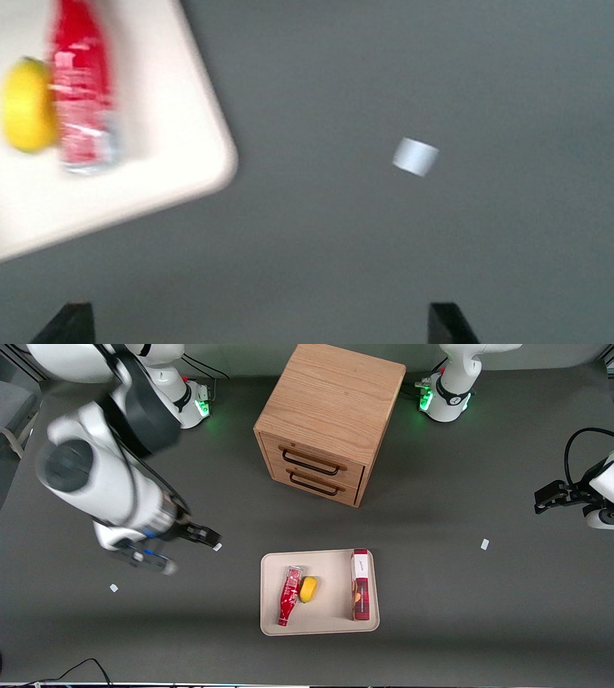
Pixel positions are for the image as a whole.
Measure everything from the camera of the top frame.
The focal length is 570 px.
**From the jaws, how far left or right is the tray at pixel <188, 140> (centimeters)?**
left: 8.8 centimeters

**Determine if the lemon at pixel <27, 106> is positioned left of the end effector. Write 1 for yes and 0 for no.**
1

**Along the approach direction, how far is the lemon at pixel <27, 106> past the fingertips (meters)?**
0.337 meters

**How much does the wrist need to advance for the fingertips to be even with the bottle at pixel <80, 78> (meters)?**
0.342 meters

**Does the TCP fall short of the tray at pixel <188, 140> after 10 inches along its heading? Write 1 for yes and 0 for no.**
1

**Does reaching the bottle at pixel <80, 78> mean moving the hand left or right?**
left

